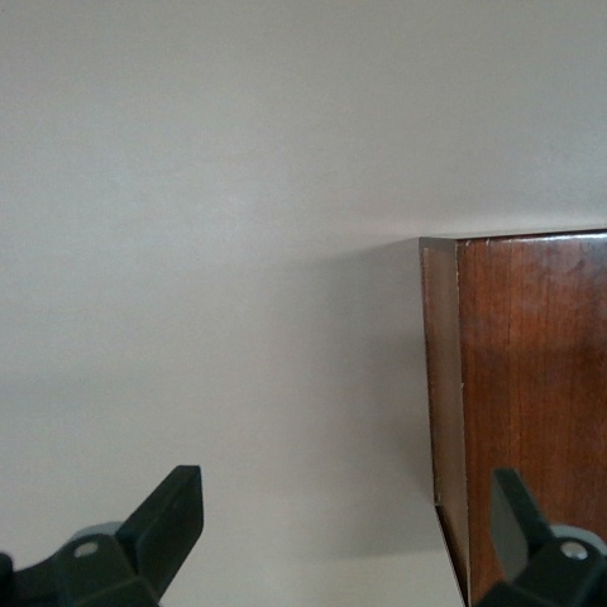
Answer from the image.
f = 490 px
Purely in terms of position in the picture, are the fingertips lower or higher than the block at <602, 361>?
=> Lower.
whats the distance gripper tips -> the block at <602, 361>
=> About 29.5 cm.
